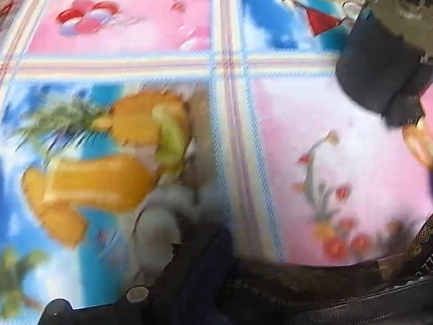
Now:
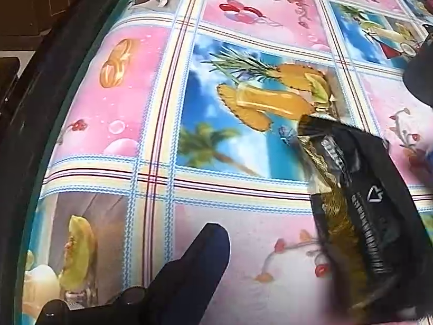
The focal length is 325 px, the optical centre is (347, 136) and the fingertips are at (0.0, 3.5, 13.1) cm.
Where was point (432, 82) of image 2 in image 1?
[381, 78]
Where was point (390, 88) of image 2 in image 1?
[308, 96]
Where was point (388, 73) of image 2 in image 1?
[310, 65]
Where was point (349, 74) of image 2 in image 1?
[234, 87]
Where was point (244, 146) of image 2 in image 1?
[53, 277]
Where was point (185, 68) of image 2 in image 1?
out of view
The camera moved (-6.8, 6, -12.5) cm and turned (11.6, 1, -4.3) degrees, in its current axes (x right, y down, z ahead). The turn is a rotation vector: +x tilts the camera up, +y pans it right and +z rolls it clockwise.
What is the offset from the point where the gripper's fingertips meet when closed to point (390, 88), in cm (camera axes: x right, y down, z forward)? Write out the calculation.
In image 1: (308, 96)
Lens distortion: small
Without the rotation = (308, 96) rotated by (-11.6, -1, 4.3) degrees = (303, 159)
Shift in x = 303 - 390 = -87 px
Pixels from centre = 303 - 347 = -44 px
Depth = (focal length * move right - pixels from centre * move ahead) / shift = (325 * (-6.8) - (-44) * (-12.5)) / (-87) = (-2210 - 550) / (-87) = -2760 / (-87) = 31.7 cm
Right of the camera = (x - centre x) * depth / focal length = (390 - 347) * 31.7 / 325 = 4.2 cm
Down from the camera = (y - centre y) * depth / focal length = (88 - 136) * 31.7 / 325 = -4.7 cm
From the fingertips = (right, down, depth) - fingertips = (4.2, -4.7, 31.7) - (0.0, 3.5, 13.1) = (4.2, -8.2, 18.6) cm
Between the fingers? no
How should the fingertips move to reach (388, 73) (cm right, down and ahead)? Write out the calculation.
In image 1: (310, 65)
Lens distortion: small
Without the rotation = (310, 65) rotated by (-11.6, -1, 4.3) degrees = (308, 129)
Shift in x = 308 - 388 = -80 px
Pixels from centre = 308 - 347 = -39 px
Depth = (focal length * move right - pixels from centre * move ahead) / shift = (325 * (-6.8) - (-39) * (-12.5)) / (-80) = (-2210 - 487.5) / (-80) = -2697.5 / (-80) = 33.7 cm
Right of the camera = (x - centre x) * depth / focal length = (388 - 347) * 33.7 / 325 = 4.3 cm
Down from the camera = (y - centre y) * depth / focal length = (73 - 136) * 33.7 / 325 = -6.5 cm
From the fingertips = (right, down, depth) - fingertips = (4.3, -6.5, 33.7) - (0.0, 3.5, 13.1) = (4.3, -10.0, 20.6) cm
Between the fingers? no
